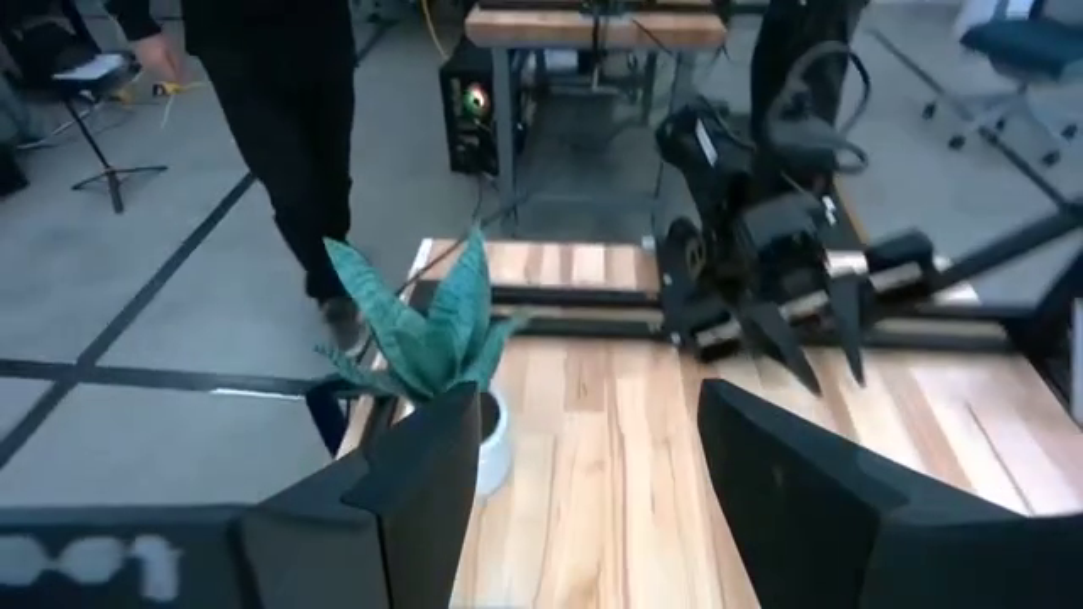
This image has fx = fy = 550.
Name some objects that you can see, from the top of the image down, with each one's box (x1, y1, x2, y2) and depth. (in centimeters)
1. blue office chair: [924, 0, 1083, 166], 288.7 cm
2. wooden workbench: [465, 7, 726, 49], 178.4 cm
3. black computer tower: [440, 36, 528, 176], 249.0 cm
4. black tripod stand: [63, 96, 168, 213], 300.4 cm
5. green potted plant: [322, 227, 526, 497], 43.5 cm
6. wooden workbench: [452, 242, 1083, 609], 52.9 cm

